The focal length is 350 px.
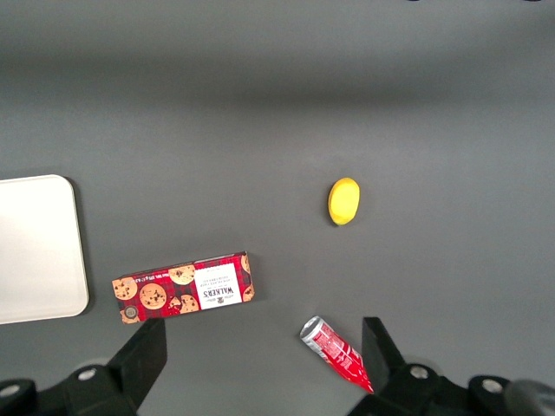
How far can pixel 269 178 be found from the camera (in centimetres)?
58.6

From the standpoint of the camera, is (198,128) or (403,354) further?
(403,354)

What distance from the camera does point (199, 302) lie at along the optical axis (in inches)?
22.51

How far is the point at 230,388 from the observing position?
24.43 inches

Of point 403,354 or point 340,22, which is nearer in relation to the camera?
point 340,22

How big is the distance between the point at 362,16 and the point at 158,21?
0.331 m

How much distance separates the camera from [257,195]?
0.588 metres

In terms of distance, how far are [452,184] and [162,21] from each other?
0.551 meters

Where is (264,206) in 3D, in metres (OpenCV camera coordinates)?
(-0.031, 0.002, 0.590)

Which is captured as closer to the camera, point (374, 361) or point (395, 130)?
point (374, 361)

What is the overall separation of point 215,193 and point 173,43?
25.2 cm

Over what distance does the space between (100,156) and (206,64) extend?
9.28 inches

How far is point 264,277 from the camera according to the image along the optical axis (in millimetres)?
604

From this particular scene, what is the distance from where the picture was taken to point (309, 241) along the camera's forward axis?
59.7 cm

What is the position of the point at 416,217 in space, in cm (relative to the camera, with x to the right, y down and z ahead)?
(23.1, 2.0, 59.5)

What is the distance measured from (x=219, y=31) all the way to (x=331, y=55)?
0.611 feet

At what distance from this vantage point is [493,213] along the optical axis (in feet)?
1.963

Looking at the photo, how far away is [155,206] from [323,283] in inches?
12.56

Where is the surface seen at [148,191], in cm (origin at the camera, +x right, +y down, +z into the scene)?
(-22.8, -2.3, 58.7)

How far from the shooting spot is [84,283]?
597 mm

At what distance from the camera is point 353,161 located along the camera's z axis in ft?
1.920

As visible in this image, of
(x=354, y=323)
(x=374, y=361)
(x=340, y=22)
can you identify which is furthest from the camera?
(x=354, y=323)

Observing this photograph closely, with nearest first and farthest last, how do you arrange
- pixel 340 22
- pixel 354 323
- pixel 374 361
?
pixel 374 361 < pixel 340 22 < pixel 354 323
